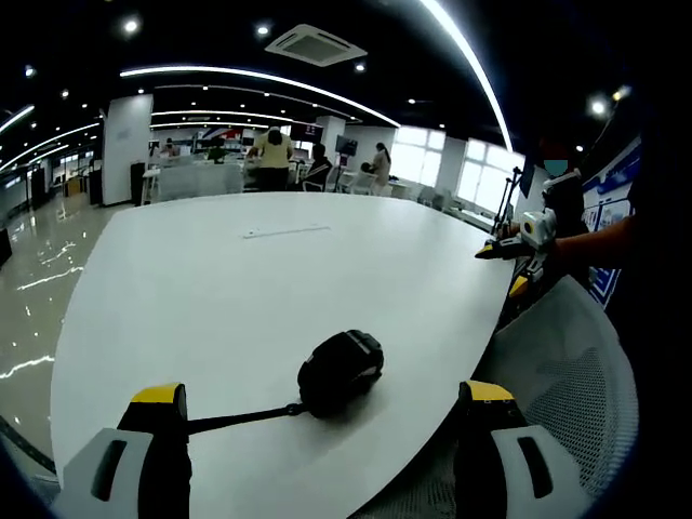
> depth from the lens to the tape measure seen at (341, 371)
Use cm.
Roughly 18.6 centimetres from the viewpoint.
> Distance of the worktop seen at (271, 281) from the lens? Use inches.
Estimated at 16.2 inches.
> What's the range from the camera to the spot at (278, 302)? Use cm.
Depth: 36.2 centimetres.
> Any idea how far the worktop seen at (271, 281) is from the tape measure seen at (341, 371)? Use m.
That's roughly 0.266 metres.
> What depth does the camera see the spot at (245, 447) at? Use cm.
Depth: 15.7 centimetres.
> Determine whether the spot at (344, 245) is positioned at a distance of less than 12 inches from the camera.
no
